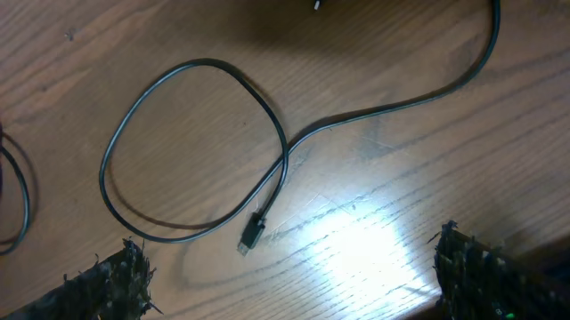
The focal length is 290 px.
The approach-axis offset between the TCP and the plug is 6 inches.
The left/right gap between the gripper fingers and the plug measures 1 inch to the left.
